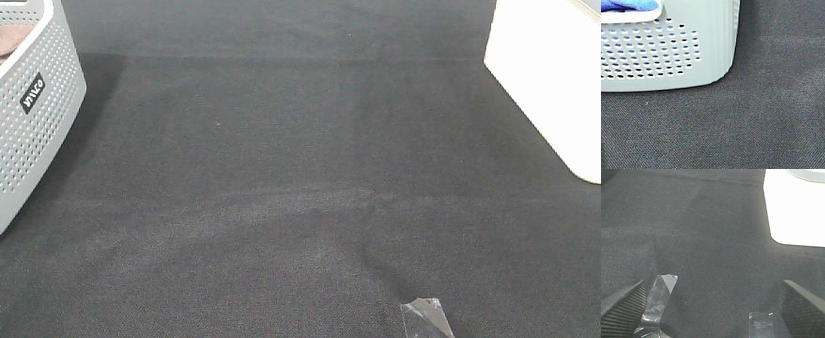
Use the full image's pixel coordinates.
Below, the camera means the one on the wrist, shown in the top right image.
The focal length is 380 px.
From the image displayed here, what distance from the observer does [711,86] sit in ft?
1.452

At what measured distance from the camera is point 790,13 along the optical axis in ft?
1.646

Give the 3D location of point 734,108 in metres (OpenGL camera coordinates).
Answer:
(0.023, -0.026, -0.423)

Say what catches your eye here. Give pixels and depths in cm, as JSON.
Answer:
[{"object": "basket", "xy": [664, 29], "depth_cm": 35.0}, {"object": "blue cloth", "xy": [624, 2], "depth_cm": 34.1}]

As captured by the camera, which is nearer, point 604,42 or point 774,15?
point 604,42

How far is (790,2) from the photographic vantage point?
513 millimetres

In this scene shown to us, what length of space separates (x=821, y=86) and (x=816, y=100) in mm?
21

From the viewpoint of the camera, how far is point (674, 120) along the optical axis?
0.421 m

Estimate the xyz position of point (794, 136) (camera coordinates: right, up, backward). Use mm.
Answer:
(85, -54, -398)

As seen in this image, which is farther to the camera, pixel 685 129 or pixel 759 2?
pixel 759 2

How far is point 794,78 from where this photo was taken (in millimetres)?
440

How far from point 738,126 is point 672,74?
0.089 meters

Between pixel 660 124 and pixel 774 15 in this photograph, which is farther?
pixel 774 15

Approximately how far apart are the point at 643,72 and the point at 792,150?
0.172 meters

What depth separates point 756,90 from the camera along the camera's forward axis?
434 mm

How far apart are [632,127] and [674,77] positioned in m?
0.067

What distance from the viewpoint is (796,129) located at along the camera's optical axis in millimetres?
402

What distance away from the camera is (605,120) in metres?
0.428
